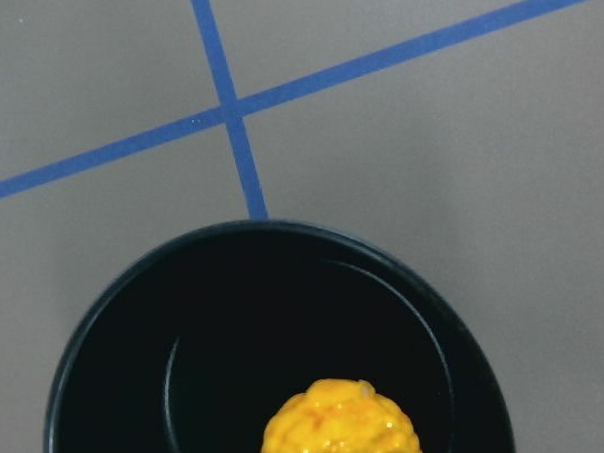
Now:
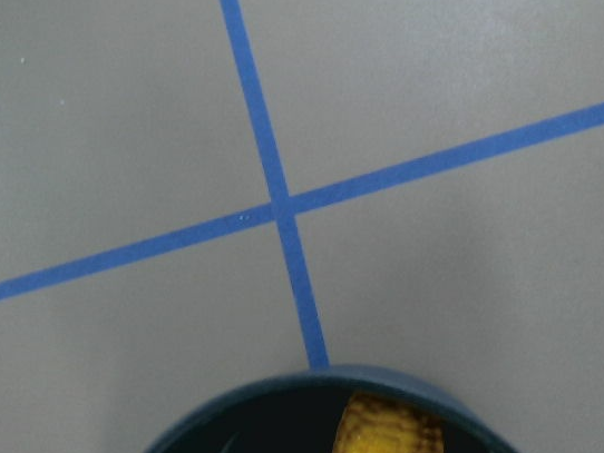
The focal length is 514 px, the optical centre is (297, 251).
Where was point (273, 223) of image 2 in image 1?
[223, 125]
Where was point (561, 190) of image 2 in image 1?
[482, 83]
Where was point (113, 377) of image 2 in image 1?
[78, 274]
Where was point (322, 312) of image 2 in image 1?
[269, 204]
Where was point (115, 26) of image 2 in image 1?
out of view
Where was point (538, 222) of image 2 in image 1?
[462, 113]
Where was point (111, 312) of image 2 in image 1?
[75, 214]
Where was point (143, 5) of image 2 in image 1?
out of view
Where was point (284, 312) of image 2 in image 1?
[235, 206]
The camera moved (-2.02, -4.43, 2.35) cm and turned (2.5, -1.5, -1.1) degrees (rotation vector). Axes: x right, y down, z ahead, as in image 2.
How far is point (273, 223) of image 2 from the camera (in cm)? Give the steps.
Same point in image 1: (223, 125)
Lens distortion: small
With the camera's turn undone = (223, 125) rotated by (-2.5, 1.5, 1.1) degrees = (240, 148)
Parallax in y = 148 - 223 = -75 px
Pixels from centre = 148 - 251 = -103 px
Depth = (focal length × move down - pixels from centre × move ahead) / parallax = (514 × (-4.43) - (-103) × 2.35) / (-75) = (-2277.02 - (-242.05)) / (-75) = -2034.97 / (-75) = 27.1 cm
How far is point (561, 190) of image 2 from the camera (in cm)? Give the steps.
Same point in image 1: (482, 83)
Lens distortion: small
With the camera's turn undone = (482, 83) rotated by (-2.5, 1.5, 1.1) degrees = (498, 110)
Parallax in y = 110 - 190 = -80 px
Pixels from centre = 110 - 251 = -141 px
Depth = (focal length × move down - pixels from centre × move ahead) / parallax = (514 × (-4.43) - (-141) × 2.35) / (-80) = (-2277.02 - (-331.35)) / (-80) = -1945.67 / (-80) = 24.3 cm
